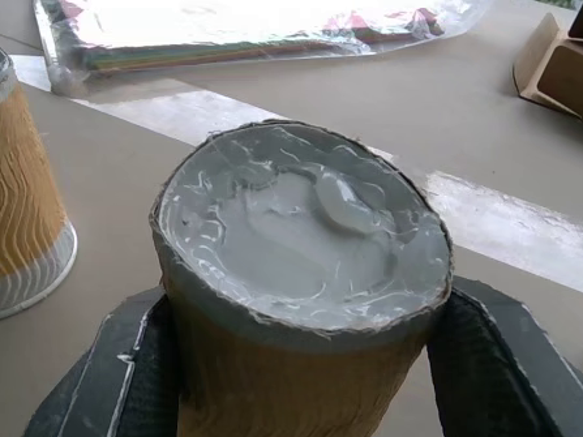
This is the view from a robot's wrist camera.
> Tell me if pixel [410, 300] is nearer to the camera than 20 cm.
yes
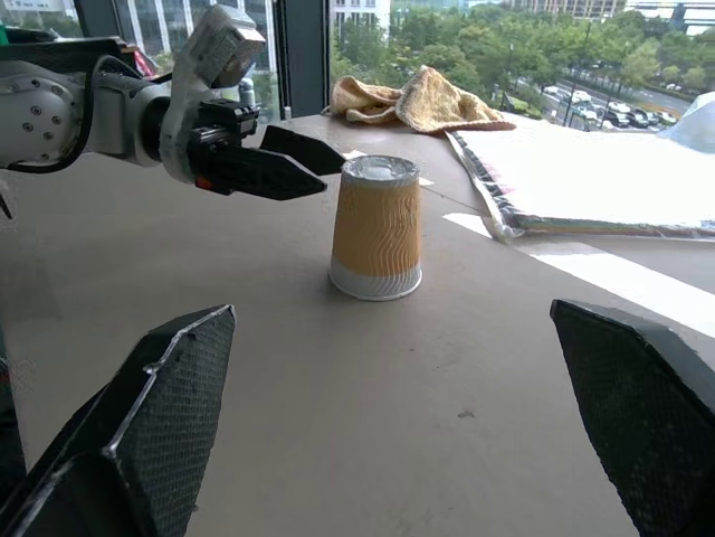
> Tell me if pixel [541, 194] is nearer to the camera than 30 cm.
no
